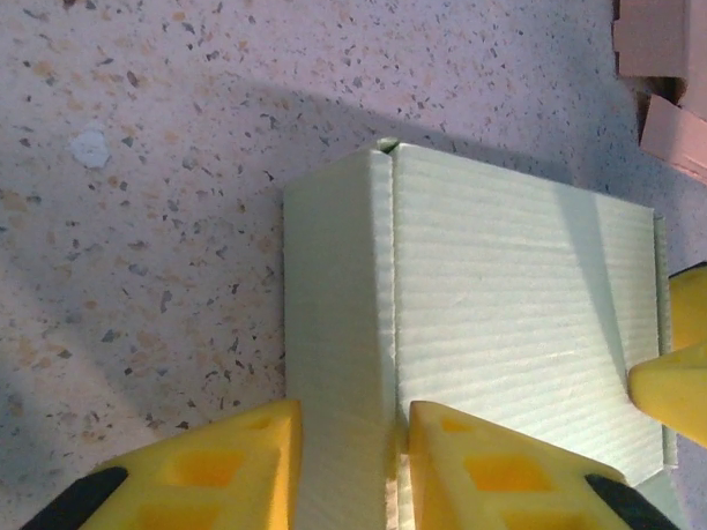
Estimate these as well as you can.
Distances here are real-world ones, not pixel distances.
Q: So how far is the point at (400, 342) from the point at (80, 449)?
A: 0.069 m.
Q: Next, the distance between the point at (562, 427) and the point at (626, 319).
A: 0.056 m.
Q: Of the point at (80, 449) and the point at (626, 319), which has the smaller depth?
A: The point at (80, 449).
Q: what depth is the point at (400, 342) at
A: 0.094 m.
Q: please estimate depth for the point at (348, 245)
A: 0.098 m.
Q: Where along the depth axis is the point at (5, 68), counting from the camera?
A: 0.088 m.
Q: Find out if the point at (562, 427) is farther than 0.086 m from the camera
Write 1 for yes and 0 for no.
A: 1
